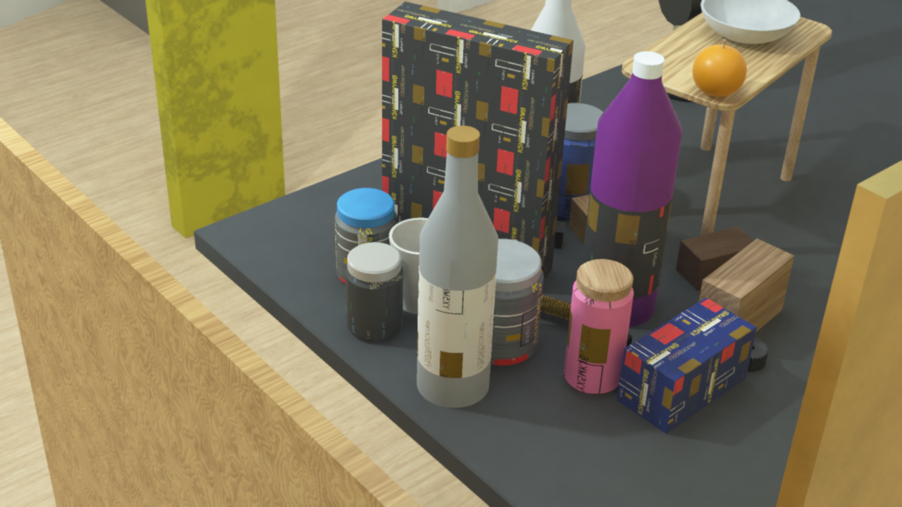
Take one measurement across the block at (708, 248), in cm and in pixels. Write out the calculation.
True size ≈ 8.2 cm
Edges: (680, 274), (730, 228)
Size in the image = sqrt((730 - 680)^2 + (274 - 228)^2) = 68 px
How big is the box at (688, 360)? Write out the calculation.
True size ≈ 15.3 cm
Edges: (624, 405), (745, 321)
Size in the image = sqrt((745 - 624)^2 + (405 - 321)^2) = 147 px
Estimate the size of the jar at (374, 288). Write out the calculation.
True size ≈ 10.6 cm
Edges: (374, 242), (374, 340)
Size in the image = 340 - 242 = 98 px
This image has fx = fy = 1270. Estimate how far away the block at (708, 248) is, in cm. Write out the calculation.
Depth = focal length * true size / size in the image = 1270 * 8.2 / 68 = 153.1 cm
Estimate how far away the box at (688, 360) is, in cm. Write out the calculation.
Depth = focal length * true size / size in the image = 1270 * 15.3 / 147 = 132.2 cm
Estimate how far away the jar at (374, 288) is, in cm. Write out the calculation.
Depth = focal length * true size / size in the image = 1270 * 10.6 / 98 = 137.4 cm
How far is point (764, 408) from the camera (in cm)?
132.1
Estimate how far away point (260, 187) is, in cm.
290.7
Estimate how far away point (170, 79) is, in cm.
260.8
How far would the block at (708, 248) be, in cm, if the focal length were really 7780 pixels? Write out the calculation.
Depth = focal length * true size / size in the image = 7780 * 8.2 / 68 = 938.2 cm
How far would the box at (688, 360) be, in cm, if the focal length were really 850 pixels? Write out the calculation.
Depth = focal length * true size / size in the image = 850 * 15.3 / 147 = 88.5 cm
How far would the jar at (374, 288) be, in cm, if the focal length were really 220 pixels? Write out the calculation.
Depth = focal length * true size / size in the image = 220 * 10.6 / 98 = 23.8 cm
